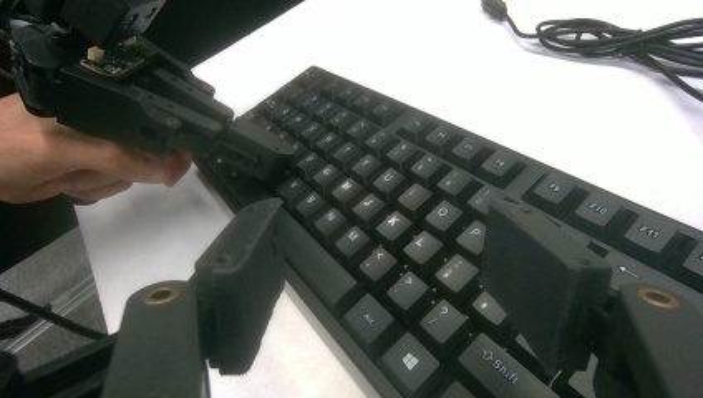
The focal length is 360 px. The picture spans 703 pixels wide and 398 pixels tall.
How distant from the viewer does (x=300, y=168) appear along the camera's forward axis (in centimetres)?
22.1

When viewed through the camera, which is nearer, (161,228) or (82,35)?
(82,35)

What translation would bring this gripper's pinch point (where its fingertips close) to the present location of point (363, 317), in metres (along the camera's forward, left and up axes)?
(0.037, 0.003, -0.043)

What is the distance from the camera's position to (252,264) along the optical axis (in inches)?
2.81

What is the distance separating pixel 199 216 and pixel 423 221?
6.29 inches

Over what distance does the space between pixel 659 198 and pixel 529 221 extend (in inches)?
5.23

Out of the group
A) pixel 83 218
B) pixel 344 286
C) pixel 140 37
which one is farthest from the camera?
pixel 83 218

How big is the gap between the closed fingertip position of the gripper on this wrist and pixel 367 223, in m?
0.068

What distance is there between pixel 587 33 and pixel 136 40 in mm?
300

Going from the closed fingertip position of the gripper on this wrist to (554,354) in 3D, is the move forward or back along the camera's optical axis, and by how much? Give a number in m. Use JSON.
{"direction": "back", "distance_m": 0.041}

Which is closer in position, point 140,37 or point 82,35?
point 82,35

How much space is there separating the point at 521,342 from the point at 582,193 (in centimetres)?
7.4

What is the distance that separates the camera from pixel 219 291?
63mm

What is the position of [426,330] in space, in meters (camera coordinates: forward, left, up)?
(0.138, -0.029, -0.050)

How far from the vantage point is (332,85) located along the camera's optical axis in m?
0.272

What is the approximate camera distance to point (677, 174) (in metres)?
0.174

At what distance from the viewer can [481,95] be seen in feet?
0.829

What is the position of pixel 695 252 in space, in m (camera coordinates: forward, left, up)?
(0.128, -0.123, -0.019)

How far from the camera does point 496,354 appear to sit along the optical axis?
0.126 meters

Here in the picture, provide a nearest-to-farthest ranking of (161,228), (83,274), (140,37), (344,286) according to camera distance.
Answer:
(344,286), (140,37), (161,228), (83,274)

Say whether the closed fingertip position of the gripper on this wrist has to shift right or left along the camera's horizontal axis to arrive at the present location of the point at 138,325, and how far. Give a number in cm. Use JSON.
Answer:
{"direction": "left", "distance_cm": 4.2}

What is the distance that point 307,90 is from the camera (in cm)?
28.3

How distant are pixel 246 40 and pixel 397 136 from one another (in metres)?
0.315

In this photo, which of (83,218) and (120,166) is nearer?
(120,166)

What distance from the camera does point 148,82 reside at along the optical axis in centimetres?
20.4

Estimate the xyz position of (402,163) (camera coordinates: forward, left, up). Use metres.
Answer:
(0.198, -0.028, 0.020)

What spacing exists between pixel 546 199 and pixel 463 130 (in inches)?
2.53
